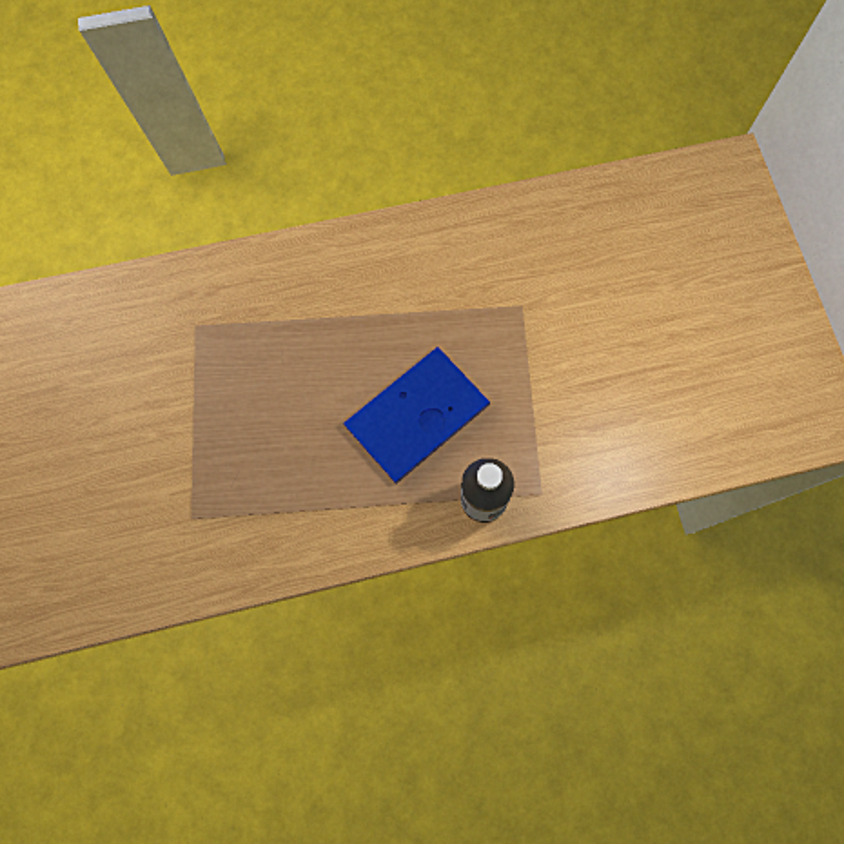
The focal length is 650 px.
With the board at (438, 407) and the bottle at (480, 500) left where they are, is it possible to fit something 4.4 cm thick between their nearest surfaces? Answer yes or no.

Yes.

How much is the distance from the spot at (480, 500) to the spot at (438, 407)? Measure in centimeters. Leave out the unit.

19.7

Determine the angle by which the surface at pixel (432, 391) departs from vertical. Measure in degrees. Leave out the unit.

90

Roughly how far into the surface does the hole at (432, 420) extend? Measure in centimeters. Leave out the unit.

0.7

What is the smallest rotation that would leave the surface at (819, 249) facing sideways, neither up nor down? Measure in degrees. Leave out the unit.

0

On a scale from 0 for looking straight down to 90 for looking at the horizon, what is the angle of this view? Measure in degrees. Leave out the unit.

18

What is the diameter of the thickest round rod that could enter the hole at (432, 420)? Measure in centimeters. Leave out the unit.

3.9

